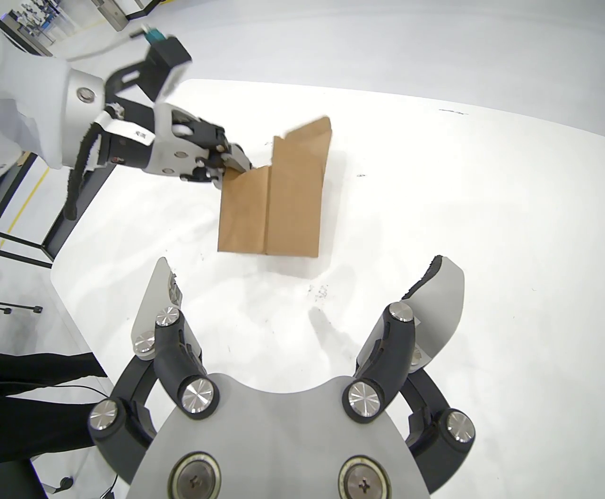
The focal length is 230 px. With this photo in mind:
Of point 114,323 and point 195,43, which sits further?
point 195,43

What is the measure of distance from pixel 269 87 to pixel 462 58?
127.9 cm

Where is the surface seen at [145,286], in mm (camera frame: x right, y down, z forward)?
(-244, 72, 376)

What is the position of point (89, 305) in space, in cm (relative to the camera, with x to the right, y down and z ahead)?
(-37.3, 11.4, 40.8)

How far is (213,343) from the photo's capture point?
0.300m

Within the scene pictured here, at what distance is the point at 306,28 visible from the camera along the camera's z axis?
1560mm

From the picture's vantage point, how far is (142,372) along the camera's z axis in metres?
0.080

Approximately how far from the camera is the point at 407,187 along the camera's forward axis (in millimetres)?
279

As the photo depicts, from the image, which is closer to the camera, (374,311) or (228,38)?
(374,311)

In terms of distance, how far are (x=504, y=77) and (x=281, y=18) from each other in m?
1.689

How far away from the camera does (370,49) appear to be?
1278 millimetres

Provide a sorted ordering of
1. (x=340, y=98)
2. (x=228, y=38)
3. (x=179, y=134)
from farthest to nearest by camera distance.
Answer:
(x=228, y=38), (x=340, y=98), (x=179, y=134)

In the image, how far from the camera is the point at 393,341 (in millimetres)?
67

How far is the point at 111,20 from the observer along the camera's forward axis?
276.4 centimetres

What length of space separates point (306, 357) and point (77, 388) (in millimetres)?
1539

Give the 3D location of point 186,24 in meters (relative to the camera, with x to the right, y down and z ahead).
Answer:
(-1.132, -2.371, 2.294)

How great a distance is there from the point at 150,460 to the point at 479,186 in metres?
0.340

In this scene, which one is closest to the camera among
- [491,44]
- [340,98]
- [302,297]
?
[302,297]

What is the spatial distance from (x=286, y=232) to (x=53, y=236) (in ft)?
4.711

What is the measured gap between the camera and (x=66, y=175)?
1.879 metres

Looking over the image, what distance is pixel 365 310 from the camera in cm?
25.0

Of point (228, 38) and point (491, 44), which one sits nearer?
point (491, 44)

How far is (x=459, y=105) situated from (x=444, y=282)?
13.45 inches
